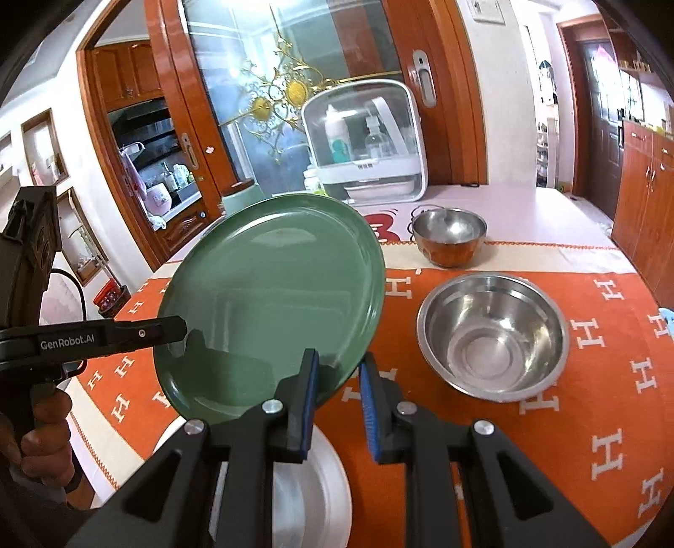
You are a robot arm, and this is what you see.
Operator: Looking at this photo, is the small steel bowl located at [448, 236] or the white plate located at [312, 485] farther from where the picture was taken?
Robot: The small steel bowl
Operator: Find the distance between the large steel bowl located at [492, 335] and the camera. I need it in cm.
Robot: Around 24 centimetres
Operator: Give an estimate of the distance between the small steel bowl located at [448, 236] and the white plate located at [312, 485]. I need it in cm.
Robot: Around 36 centimetres
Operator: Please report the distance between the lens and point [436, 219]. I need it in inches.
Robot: Around 14 inches
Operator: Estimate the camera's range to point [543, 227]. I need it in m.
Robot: Around 0.37 metres
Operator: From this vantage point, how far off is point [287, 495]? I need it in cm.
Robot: Around 15 centimetres
